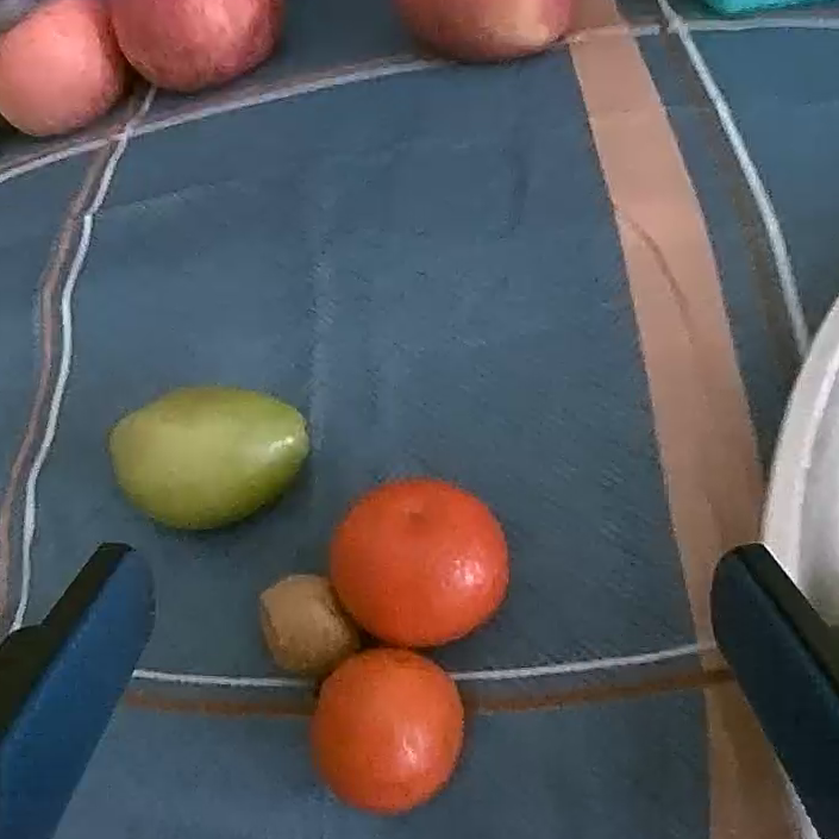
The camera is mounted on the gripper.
In the camera image, which one lacks the other on its left side: the green fruit near (202,458) or the orange fruit near (420,555)? -> the green fruit
The arm sets a ruler down so it separates the orange fruit near (420,555) from the green fruit near (202,458). Which side of the ruler is the orange fruit near (420,555) on in the image, right or left? -> right
